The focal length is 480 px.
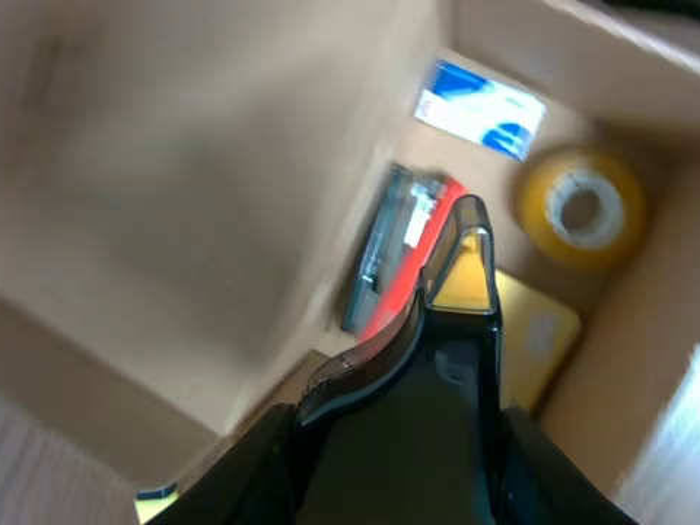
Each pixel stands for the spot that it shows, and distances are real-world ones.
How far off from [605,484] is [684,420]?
0.383 ft

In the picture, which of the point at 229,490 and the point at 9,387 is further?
the point at 9,387

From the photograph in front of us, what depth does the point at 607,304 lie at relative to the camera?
0.760 ft

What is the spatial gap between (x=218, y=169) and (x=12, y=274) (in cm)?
10.6

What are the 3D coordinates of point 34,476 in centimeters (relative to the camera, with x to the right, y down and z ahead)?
(-21.1, 14.4, 33.6)

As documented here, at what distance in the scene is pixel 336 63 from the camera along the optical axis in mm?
162

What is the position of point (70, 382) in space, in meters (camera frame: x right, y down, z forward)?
(-0.110, 0.048, 0.197)

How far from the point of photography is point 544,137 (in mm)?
235

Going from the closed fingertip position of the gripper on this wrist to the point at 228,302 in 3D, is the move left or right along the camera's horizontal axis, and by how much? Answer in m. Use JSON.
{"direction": "left", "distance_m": 0.054}

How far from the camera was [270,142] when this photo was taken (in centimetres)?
17.2

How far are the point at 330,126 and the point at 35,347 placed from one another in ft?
0.499

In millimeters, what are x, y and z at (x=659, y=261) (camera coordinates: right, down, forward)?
(138, 0, 198)

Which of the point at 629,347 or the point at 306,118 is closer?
the point at 306,118

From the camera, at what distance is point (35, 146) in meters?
0.201

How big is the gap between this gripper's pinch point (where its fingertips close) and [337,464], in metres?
0.014

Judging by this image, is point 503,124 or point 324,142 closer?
point 324,142

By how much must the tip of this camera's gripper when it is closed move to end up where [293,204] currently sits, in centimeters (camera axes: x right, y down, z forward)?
(-2.8, -5.5, 7.8)

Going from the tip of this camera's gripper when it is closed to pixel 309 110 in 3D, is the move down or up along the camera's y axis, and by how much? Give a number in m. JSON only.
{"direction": "up", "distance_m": 0.087}

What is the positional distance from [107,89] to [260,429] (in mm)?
163

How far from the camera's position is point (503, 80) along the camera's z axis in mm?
230

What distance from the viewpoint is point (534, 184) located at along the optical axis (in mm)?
233

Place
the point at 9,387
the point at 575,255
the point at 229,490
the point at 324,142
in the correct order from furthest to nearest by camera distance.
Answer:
the point at 575,255, the point at 9,387, the point at 324,142, the point at 229,490

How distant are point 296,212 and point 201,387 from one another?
0.082 metres

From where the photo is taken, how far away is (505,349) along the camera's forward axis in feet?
0.796

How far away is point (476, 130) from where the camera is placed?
0.769 feet

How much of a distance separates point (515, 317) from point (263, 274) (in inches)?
5.29

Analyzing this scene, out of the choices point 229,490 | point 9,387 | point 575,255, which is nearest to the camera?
point 229,490
